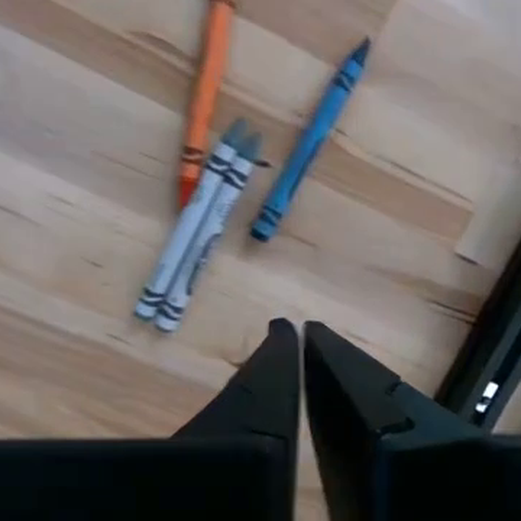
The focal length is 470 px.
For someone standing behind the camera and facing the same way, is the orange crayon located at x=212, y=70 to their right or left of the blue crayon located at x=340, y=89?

left

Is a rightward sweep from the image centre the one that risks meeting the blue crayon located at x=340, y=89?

yes

